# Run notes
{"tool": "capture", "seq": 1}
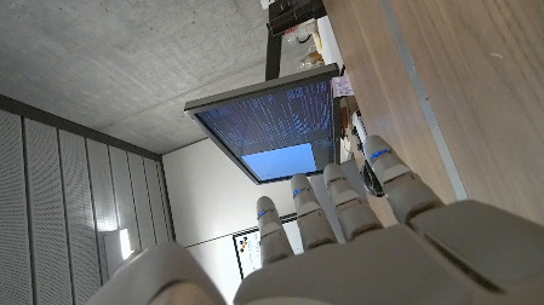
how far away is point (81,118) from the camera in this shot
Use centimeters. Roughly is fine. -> 170 cm
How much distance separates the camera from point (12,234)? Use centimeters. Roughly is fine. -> 118 cm
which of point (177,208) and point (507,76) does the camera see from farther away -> point (177,208)
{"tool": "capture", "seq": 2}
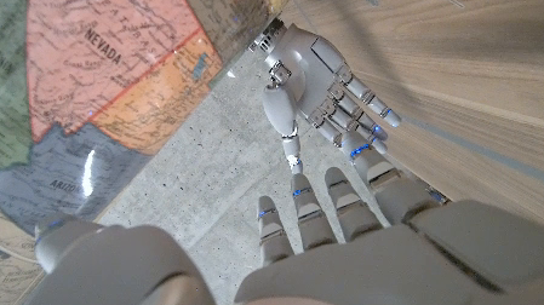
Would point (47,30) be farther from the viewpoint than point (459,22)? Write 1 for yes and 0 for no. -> 0
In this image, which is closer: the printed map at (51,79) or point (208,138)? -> the printed map at (51,79)
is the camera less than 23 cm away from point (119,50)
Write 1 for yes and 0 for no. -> 1
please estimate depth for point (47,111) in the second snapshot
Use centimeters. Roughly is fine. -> 13 cm
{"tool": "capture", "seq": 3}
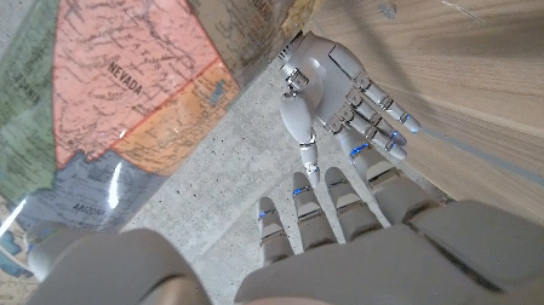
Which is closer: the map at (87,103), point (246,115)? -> the map at (87,103)
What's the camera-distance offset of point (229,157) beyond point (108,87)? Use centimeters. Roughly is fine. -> 73 cm
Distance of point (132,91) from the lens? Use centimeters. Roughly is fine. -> 13 cm
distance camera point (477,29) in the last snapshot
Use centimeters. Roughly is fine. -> 22 cm
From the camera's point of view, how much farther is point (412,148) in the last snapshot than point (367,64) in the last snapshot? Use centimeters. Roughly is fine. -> 13 cm
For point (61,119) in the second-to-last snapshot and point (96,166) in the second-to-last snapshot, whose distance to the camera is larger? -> point (96,166) in the second-to-last snapshot
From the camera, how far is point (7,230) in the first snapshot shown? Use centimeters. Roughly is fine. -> 116 cm
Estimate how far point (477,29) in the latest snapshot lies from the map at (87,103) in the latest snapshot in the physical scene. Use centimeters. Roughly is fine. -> 27 cm
